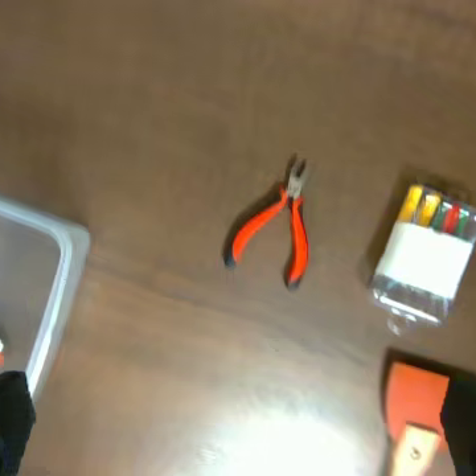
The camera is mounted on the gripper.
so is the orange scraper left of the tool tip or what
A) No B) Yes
A) No

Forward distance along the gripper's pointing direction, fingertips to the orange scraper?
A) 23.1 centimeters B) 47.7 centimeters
A) 23.1 centimeters

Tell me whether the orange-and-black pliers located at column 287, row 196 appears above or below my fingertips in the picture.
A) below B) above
B) above

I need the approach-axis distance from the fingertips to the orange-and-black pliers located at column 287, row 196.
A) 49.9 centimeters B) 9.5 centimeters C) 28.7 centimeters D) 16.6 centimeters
C) 28.7 centimeters

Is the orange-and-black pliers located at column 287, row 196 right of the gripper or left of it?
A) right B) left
A) right

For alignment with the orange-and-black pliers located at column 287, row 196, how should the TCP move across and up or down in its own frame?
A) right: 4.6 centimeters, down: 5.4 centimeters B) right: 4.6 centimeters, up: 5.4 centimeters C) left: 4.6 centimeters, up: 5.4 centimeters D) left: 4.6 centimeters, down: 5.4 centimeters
A) right: 4.6 centimeters, down: 5.4 centimeters

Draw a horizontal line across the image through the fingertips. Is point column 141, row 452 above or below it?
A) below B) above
A) below

